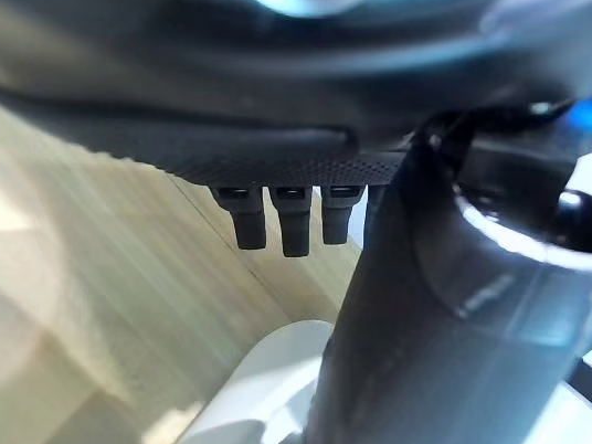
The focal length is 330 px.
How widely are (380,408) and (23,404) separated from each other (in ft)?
0.337

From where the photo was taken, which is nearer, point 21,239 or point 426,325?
point 426,325

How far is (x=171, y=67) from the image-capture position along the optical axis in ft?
0.166

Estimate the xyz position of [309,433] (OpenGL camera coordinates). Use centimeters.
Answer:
(0.4, -5.3, -8.5)

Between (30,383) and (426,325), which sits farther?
(30,383)

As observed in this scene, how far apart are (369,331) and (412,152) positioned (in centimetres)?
3.6

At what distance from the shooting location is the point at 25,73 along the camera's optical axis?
0.055 metres

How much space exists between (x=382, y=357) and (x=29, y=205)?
0.432 ft

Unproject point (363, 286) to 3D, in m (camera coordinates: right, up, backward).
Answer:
(0.014, -0.013, -0.068)

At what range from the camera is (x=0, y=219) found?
4.77 inches

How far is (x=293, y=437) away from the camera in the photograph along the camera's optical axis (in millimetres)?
128

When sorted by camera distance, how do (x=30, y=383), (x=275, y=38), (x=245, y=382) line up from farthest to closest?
(x=245, y=382)
(x=30, y=383)
(x=275, y=38)

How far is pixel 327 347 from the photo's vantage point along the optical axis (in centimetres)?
8.3

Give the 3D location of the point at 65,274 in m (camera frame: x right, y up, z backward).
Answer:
(-0.080, -0.018, -0.128)

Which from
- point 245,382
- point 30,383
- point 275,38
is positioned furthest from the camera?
point 245,382

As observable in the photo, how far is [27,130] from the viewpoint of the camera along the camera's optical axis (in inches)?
5.51

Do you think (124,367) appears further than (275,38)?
Yes

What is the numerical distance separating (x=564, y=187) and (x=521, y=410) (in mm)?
42

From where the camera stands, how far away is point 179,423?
0.438 feet

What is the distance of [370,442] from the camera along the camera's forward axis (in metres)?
0.069

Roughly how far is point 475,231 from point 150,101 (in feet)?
0.180

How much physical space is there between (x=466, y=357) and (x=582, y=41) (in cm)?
5.1

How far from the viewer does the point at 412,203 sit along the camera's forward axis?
0.058 m
